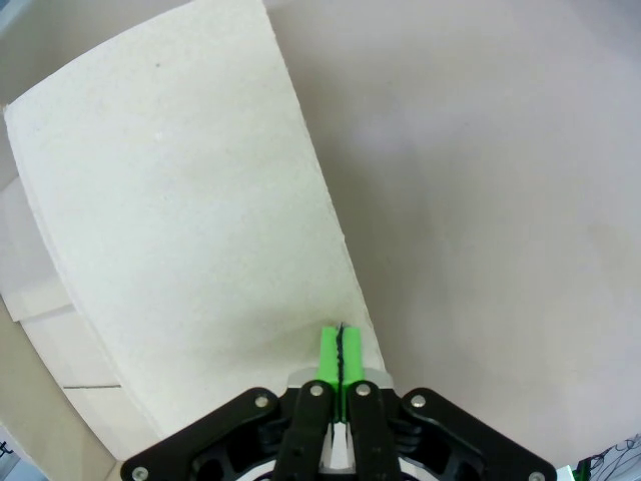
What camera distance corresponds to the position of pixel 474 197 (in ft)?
0.649

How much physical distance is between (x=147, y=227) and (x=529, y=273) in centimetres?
22.2

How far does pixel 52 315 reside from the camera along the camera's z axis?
27.3cm

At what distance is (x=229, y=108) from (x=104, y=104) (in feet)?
0.172

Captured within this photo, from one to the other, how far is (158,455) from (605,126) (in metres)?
0.278

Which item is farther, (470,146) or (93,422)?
(93,422)

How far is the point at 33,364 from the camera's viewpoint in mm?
287

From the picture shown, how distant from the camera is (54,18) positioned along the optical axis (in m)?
0.178

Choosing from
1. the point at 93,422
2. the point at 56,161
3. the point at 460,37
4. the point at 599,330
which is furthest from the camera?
the point at 93,422

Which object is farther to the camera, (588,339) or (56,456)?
(56,456)

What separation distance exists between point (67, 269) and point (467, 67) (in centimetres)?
22.8

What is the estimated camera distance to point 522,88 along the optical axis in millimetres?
171

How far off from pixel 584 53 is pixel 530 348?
0.686 ft

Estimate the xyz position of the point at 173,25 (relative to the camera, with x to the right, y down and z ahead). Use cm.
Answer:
(-5.5, -8.4, 10.8)

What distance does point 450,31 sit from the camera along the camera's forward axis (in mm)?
166

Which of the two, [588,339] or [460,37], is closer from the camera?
[460,37]

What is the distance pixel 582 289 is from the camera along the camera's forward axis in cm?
20.8

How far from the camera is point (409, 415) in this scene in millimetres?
97

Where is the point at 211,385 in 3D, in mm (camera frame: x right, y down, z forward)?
(-52, 64, 155)

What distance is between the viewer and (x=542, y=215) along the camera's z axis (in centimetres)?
19.5

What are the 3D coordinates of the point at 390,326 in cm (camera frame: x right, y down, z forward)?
(4.6, 5.2, 23.4)

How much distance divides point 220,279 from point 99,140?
7.6 centimetres

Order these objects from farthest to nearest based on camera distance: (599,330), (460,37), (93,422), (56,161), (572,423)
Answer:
(93,422)
(572,423)
(599,330)
(460,37)
(56,161)
